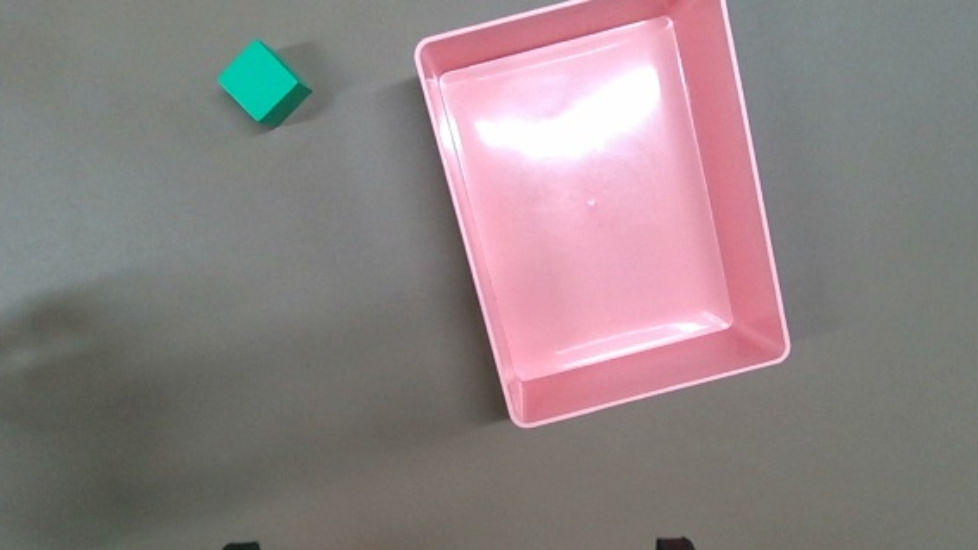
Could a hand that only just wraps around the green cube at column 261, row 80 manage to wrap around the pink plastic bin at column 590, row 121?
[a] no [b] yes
[a] no
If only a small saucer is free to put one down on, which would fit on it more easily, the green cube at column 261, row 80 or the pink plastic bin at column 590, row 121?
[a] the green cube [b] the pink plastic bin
[a] the green cube
